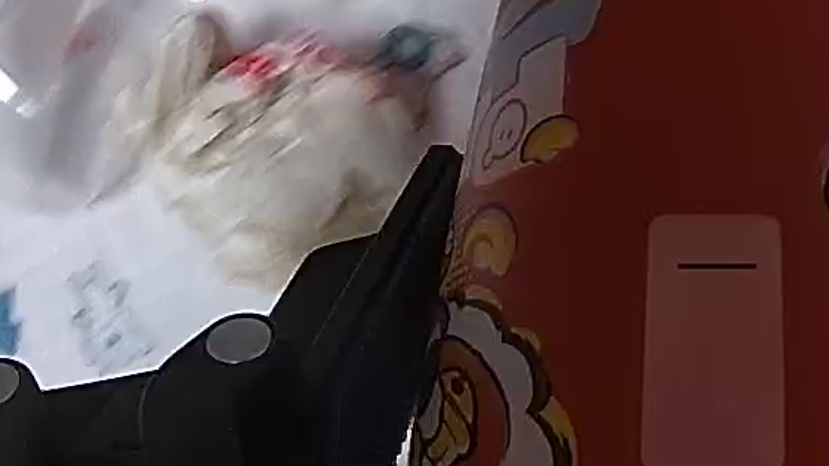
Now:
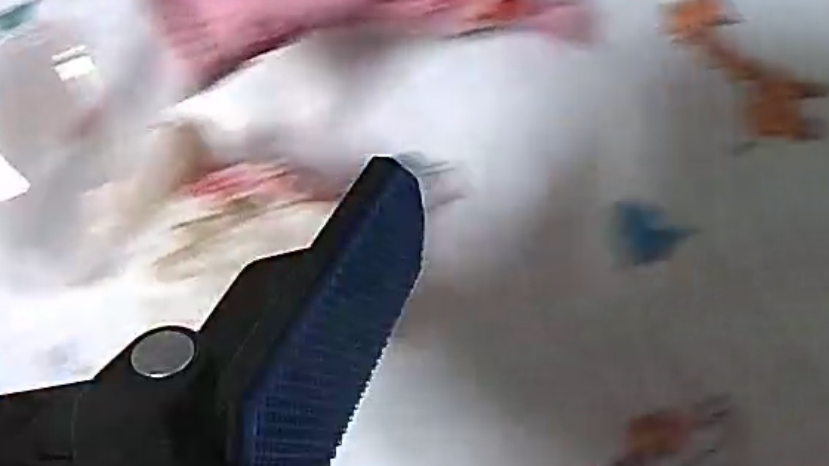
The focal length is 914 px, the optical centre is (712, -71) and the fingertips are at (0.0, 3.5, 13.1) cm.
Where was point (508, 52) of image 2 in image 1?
out of view
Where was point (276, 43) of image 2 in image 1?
out of view
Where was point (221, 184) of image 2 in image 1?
[249, 66]
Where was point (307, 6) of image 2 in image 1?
out of view
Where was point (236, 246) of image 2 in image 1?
[268, 128]
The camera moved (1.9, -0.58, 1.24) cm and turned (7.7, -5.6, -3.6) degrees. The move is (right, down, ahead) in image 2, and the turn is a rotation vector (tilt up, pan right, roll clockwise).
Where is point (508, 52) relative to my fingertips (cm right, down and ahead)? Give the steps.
Match in image 1: out of view, so can't triangulate
Depth by eye: about 23.3 cm
Right of the camera = (x - centre x) * depth / focal length = (508 - 712) * 23.3 / 914 = -5.2 cm
Down from the camera = (y - centre y) * depth / focal length = (52 - (-71)) * 23.3 / 914 = 3.1 cm
Offset = (right, down, depth) - fingertips = (-5.2, 3.1, 23.3) - (0.0, 3.5, 13.1) = (-5.2, -0.4, 10.2) cm
Would closing now pinch that exact spot? no
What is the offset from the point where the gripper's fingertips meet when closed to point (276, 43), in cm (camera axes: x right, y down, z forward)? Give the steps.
Match in image 1: out of view, so can't triangulate
Depth by eye: about 15.5 cm
Right of the camera: about -8.1 cm
Down from the camera: about 2.1 cm
Offset = (right, down, depth) - fingertips = (-8.1, 2.1, 15.5) - (0.0, 3.5, 13.1) = (-8.1, -1.4, 2.4) cm
Would closing now pinch that exact spot? no
